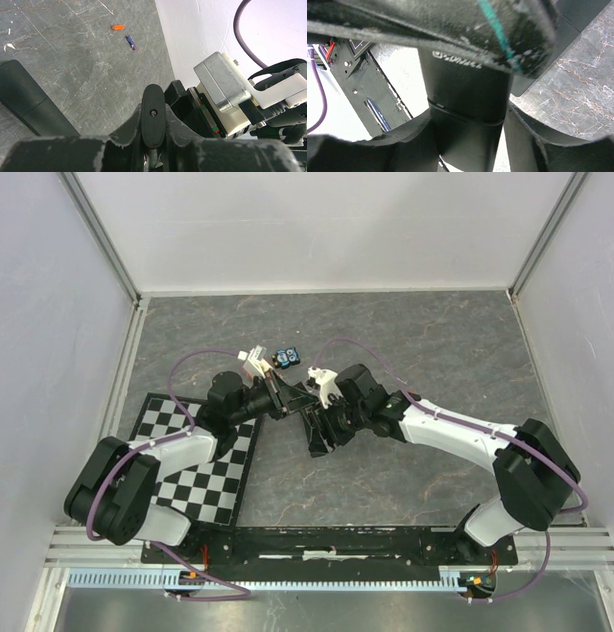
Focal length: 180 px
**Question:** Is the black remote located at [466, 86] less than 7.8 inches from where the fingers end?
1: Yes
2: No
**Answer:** 1

